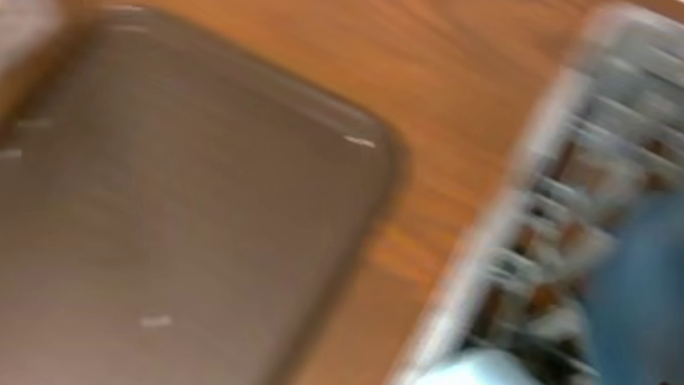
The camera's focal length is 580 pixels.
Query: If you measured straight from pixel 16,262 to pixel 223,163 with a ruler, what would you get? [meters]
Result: About 0.166 meters.
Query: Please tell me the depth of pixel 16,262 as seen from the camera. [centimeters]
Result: About 42.3 centimeters.
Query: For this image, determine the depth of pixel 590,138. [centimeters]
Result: About 44.3 centimeters.
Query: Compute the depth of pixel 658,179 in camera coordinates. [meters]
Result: About 0.434 meters.
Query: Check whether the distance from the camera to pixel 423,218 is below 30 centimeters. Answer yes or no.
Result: No.
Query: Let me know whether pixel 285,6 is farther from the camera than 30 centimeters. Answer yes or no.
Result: Yes.
